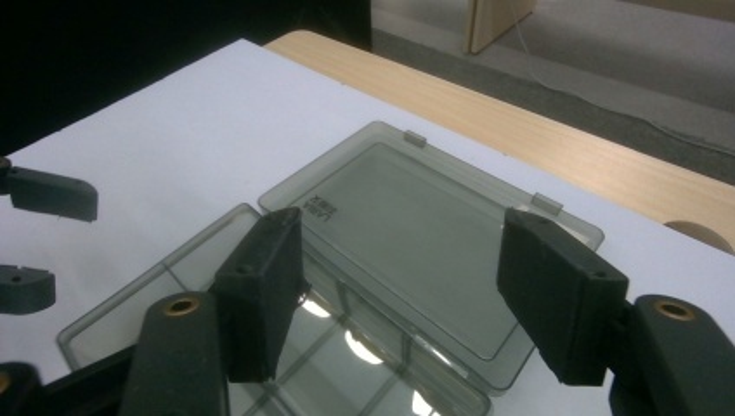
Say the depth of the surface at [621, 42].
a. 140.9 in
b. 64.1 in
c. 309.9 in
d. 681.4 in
b
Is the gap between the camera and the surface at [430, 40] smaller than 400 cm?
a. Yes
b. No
a
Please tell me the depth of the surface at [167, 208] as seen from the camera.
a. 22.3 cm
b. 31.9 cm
b
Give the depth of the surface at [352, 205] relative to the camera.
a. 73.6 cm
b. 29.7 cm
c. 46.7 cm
b
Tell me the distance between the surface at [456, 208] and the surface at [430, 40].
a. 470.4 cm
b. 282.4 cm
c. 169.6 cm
c
